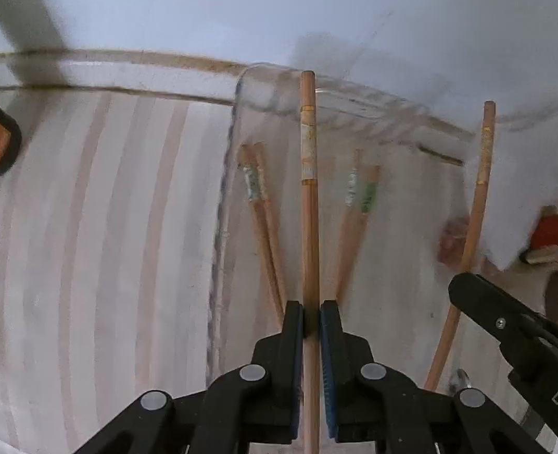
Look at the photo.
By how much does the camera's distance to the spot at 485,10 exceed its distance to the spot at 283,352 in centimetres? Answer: 3 cm
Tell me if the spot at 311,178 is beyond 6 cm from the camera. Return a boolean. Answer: True
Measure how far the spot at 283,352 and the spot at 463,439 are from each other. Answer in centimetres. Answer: 6 cm
